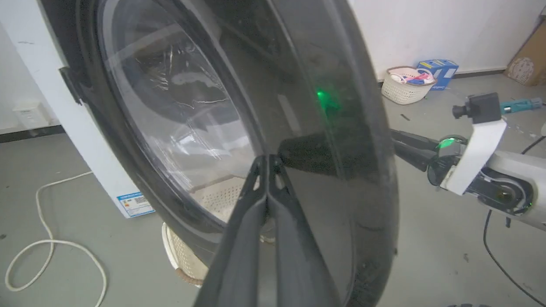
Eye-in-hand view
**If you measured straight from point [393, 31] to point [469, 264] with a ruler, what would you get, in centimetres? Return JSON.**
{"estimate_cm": 115.0}

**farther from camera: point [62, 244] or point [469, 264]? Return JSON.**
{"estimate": "point [469, 264]"}

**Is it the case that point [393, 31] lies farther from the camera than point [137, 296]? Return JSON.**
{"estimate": true}

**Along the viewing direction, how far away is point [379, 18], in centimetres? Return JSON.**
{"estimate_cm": 107.1}

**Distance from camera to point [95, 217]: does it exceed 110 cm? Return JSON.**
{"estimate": false}

